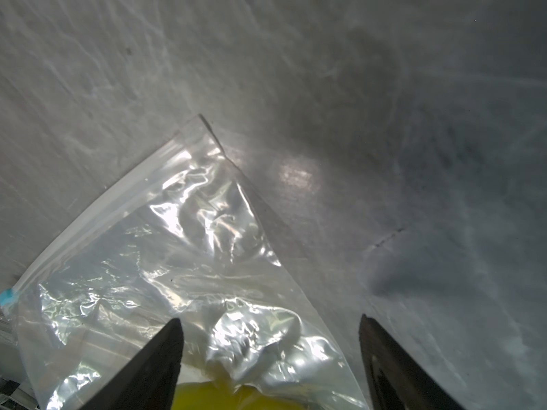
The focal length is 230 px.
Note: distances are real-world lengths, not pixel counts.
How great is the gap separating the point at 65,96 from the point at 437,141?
126 millimetres

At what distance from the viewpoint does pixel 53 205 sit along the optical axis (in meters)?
0.123

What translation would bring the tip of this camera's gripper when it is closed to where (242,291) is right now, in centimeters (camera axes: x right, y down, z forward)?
(-1.8, -0.4, 3.3)

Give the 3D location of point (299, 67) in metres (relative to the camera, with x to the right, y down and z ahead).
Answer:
(0.007, -0.035, 0.062)

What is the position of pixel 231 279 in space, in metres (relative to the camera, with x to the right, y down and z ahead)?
(-0.023, 0.037, 0.125)

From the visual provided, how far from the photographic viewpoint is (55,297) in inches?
7.40

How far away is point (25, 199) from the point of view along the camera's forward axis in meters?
0.125

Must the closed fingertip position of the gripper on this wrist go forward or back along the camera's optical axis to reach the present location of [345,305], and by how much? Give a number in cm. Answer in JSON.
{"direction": "forward", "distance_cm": 2.0}

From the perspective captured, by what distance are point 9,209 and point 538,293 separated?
10.29 inches

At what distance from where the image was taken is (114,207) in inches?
4.43

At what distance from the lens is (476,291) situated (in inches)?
3.64

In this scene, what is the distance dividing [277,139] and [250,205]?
29 mm

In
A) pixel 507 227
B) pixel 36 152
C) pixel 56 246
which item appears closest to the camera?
pixel 507 227

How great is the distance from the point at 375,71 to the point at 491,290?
9.2cm

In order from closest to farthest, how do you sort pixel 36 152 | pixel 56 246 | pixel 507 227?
pixel 507 227 < pixel 36 152 < pixel 56 246

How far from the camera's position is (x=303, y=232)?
95 millimetres

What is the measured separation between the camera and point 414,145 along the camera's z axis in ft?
0.219

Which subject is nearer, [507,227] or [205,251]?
[507,227]

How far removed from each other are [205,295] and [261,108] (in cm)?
11.1

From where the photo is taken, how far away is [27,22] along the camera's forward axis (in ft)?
0.232

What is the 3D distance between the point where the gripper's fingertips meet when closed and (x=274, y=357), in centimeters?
7.0

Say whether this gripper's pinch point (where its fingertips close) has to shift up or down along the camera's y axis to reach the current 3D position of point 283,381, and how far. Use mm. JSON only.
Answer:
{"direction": "down", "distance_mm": 63}

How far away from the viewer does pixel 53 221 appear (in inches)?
5.20

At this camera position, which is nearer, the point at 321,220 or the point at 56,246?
the point at 321,220

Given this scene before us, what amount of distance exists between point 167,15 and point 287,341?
0.507ft

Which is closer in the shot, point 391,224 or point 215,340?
point 391,224

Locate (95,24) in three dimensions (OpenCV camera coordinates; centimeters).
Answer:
(-5.3, -5.0, 6.7)
